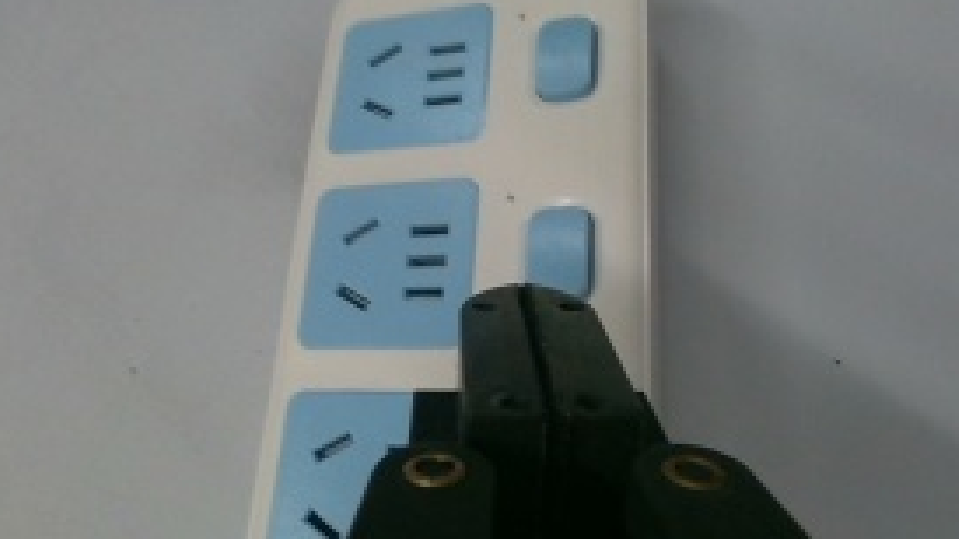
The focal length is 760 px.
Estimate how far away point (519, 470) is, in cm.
7.5
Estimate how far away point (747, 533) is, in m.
0.06
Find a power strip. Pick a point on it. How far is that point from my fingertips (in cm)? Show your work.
Where the fingertips would meet: pixel (503, 334), depth ≈ 11.2 cm
Power strip: pixel (477, 173), depth ≈ 14.7 cm
Ahead = object depth − fingertip depth = 14.7 − 11.2 = 3.5 cm
Right of the fingertips ≈ -0.2 cm
Down from the fingertips ≈ -2.9 cm
Straight-line distance = √(ahead² + right² + down²) = √(3.5² + (-0.2)² + (-2.9)²) = 4.5 cm
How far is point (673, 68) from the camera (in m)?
0.17
